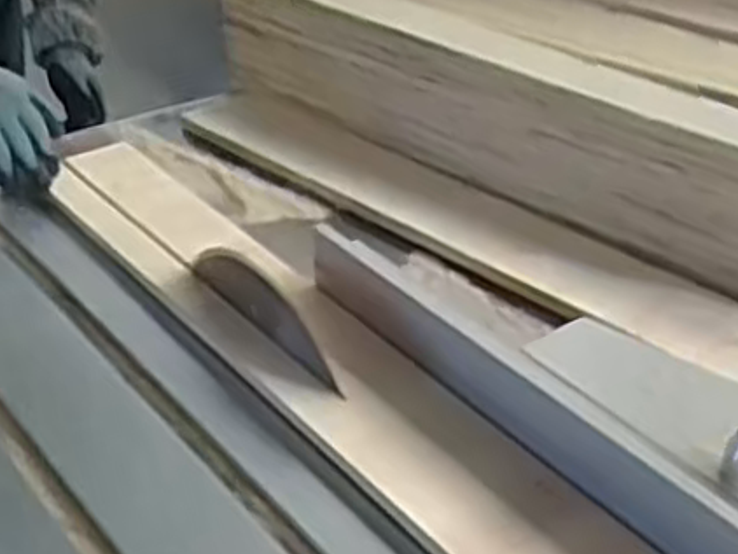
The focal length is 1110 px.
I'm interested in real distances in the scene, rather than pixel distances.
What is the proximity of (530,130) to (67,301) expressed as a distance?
45.5cm

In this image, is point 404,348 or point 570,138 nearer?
point 404,348

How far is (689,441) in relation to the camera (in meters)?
0.744

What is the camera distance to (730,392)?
780 millimetres

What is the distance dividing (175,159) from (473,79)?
1.055 feet

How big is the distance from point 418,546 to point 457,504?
0.132 feet

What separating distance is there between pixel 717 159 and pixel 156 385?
0.503 metres

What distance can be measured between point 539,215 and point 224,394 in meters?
0.381

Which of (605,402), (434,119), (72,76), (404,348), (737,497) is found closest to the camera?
(737,497)

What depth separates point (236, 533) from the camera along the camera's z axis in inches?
29.79

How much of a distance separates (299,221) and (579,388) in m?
0.381

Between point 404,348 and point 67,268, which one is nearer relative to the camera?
point 404,348

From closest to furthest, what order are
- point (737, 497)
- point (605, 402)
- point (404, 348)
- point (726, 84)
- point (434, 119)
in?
point (737, 497) < point (605, 402) < point (404, 348) < point (726, 84) < point (434, 119)

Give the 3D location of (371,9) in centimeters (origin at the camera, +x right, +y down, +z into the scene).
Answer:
(0.3, -27.9, 117.2)

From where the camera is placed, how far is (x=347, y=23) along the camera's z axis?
1.165 metres

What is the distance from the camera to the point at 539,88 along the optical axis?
3.432 ft

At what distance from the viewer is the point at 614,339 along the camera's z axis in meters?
0.842

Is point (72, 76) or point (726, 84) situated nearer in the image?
point (726, 84)

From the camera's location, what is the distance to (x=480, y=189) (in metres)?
1.113

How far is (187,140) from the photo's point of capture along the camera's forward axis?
4.063 feet

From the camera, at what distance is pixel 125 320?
94.4cm

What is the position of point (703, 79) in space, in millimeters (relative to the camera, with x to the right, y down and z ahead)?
(311, -183, 1026)

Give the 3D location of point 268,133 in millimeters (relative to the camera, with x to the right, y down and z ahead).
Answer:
(-113, -161, 1262)
